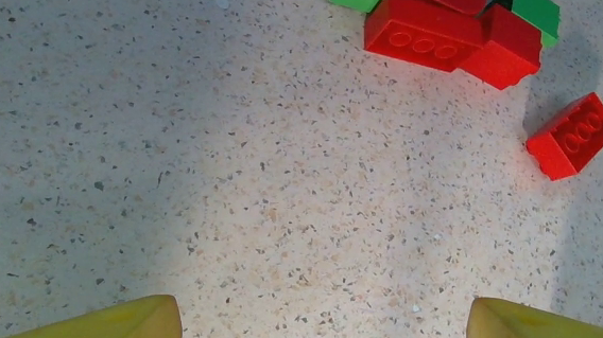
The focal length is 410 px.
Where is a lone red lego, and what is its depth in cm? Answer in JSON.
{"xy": [572, 135], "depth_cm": 26.5}
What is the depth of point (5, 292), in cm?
15.4
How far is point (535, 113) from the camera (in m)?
0.288
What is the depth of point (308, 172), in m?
0.213
